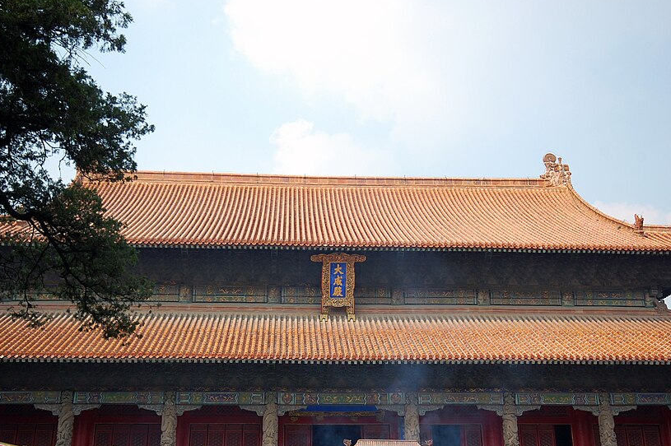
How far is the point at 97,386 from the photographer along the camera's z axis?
59.0 ft

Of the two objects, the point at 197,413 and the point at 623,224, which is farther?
the point at 623,224

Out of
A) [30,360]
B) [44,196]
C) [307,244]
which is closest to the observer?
[44,196]

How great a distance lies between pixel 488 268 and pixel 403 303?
9.26 ft

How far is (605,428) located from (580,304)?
3.99 m

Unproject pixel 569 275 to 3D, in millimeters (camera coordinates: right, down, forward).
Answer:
(7253, 1629, 21108)

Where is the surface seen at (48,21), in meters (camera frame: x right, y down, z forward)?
(-3.63, -2.54, 8.64)

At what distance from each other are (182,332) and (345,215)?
792cm

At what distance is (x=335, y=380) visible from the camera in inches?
734

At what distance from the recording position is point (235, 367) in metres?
18.2

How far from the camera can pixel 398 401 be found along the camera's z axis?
18.5 metres

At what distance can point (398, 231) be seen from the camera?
22.1m

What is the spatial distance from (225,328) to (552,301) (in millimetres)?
10084

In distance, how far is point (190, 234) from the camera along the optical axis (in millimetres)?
20401

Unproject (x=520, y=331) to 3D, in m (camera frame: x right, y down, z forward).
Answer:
(5.35, 3.13, 19.55)

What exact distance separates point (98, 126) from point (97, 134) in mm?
146

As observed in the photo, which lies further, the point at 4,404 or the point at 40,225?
the point at 4,404

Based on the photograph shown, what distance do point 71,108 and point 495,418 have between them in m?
15.2

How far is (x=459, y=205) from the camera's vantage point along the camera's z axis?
84.5 ft

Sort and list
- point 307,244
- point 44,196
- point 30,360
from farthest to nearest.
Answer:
point 307,244, point 30,360, point 44,196

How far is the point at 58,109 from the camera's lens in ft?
30.2

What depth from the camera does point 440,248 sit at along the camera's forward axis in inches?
769
